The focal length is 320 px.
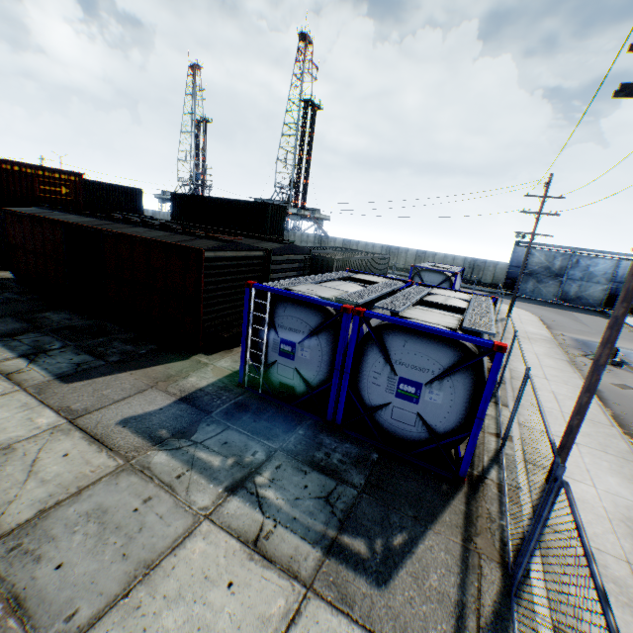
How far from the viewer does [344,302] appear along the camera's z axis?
27.4 ft

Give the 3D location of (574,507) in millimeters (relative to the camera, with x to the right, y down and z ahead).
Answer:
(2685, 1995, 3299)

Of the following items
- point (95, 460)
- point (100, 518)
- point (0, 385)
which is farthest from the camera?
point (0, 385)

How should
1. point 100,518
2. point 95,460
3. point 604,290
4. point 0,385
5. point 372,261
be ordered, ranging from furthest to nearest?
point 604,290
point 372,261
point 0,385
point 95,460
point 100,518

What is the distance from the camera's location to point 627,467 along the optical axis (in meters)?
7.75

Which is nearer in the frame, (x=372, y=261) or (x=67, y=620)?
(x=67, y=620)

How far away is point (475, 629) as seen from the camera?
4.03m

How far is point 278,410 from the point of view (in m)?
8.09

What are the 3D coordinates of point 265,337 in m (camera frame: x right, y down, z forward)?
(-1.32, 0.55, 8.19)

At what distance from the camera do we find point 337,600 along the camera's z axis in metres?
4.14

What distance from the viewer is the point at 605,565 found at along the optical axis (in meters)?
5.14

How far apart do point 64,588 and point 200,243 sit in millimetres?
8552

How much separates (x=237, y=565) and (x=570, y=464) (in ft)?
25.7

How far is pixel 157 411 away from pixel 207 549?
375cm

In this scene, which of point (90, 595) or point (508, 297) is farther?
point (508, 297)

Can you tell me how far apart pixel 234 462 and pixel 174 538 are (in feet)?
5.57

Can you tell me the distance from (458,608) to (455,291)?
981 cm

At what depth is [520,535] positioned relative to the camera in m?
5.46

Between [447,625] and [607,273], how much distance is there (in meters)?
43.3

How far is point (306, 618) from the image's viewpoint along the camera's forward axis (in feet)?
12.8

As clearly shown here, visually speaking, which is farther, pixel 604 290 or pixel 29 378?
pixel 604 290

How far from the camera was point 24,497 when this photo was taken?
16.2ft

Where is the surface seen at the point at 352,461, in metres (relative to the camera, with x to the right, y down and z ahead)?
(0.76, 3.06, 6.68)
